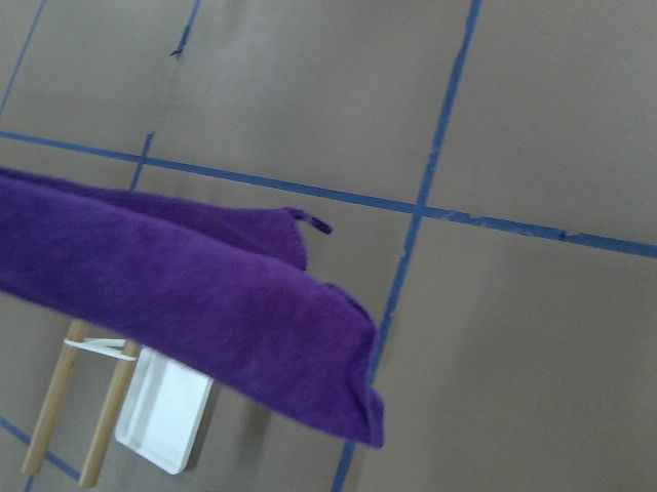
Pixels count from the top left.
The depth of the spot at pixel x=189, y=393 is 53cm.
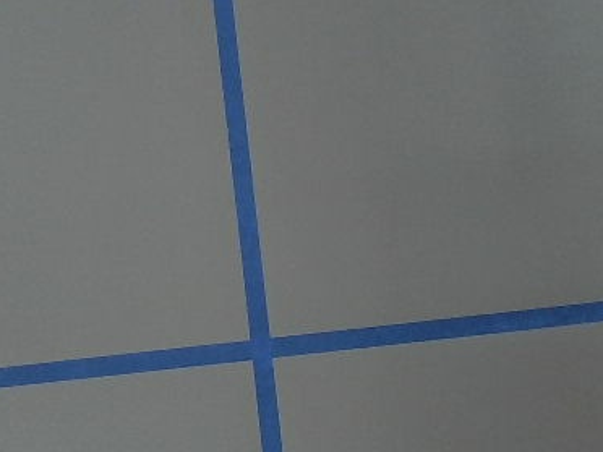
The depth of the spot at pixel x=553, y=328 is 37cm.
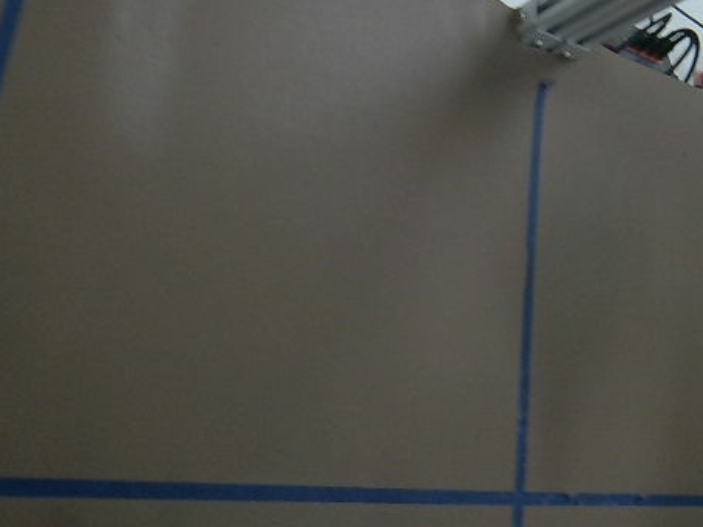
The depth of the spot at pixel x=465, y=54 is 57cm.
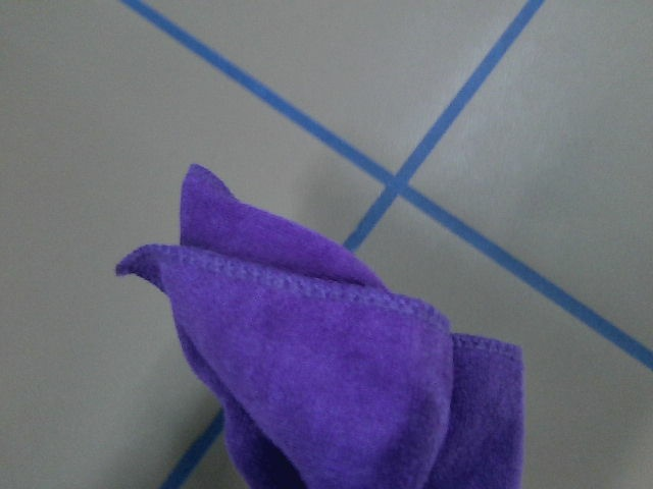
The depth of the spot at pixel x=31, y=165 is 33cm.
